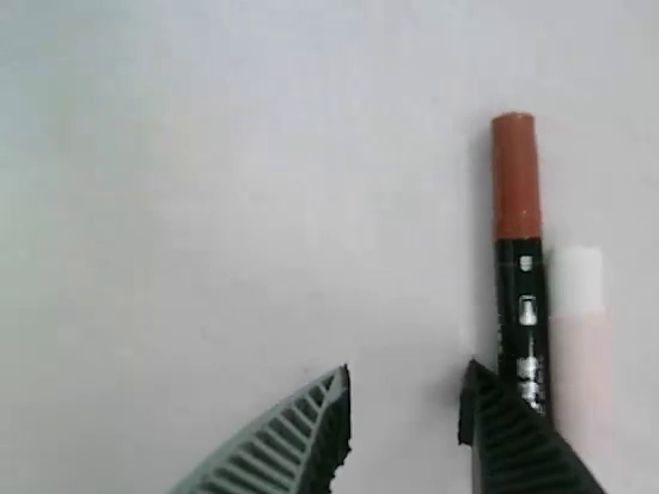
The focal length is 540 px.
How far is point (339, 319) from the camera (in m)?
0.152
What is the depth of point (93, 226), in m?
0.161
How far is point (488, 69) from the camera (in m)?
0.138
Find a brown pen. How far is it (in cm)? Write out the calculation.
Location: (518, 181)
Opposite edges: (495, 268), (543, 266)
Apparent size = sqrt((543 - 495)**2 + (268 - 266)**2) = 48 px
Real size ~ 1.2 cm
Depth = focal length * real size / apparent size = 540 * 1.2 / 48 = 13.5 cm
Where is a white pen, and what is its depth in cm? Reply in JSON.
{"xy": [580, 323], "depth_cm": 13.6}
